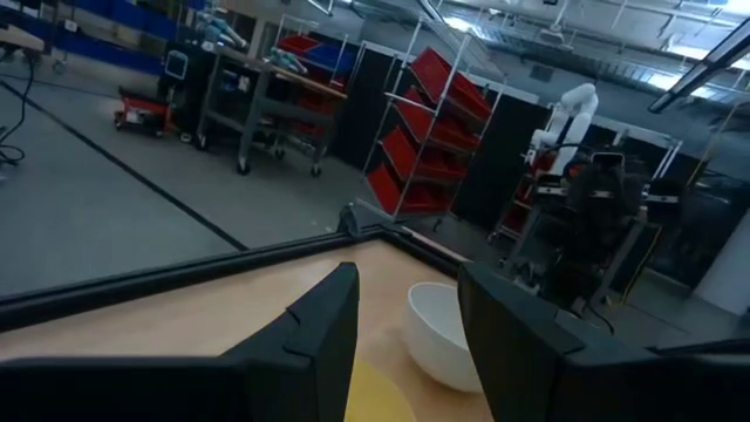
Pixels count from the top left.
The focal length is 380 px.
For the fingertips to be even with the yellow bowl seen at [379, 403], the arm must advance 15 cm.
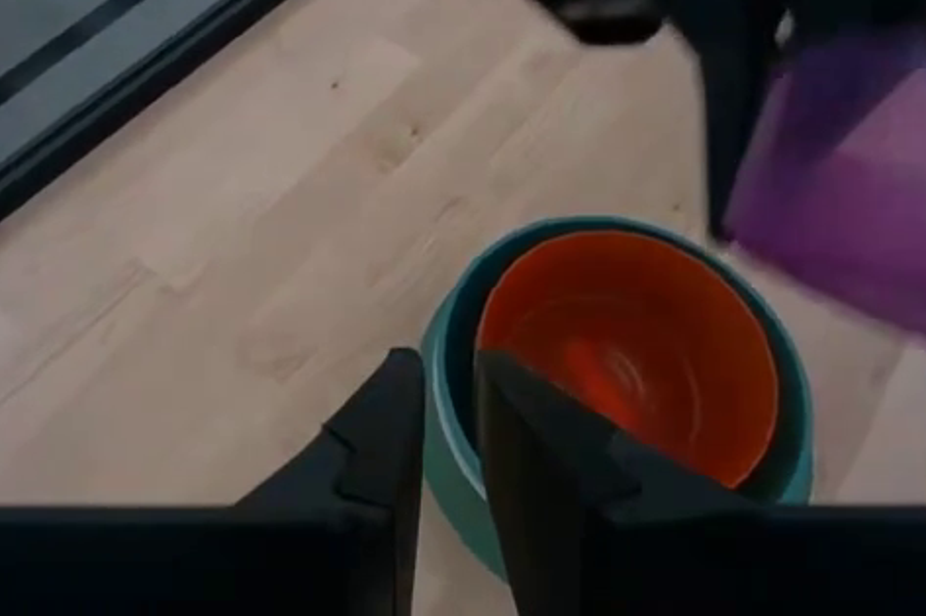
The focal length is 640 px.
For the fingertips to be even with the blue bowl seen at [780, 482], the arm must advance 10 cm.
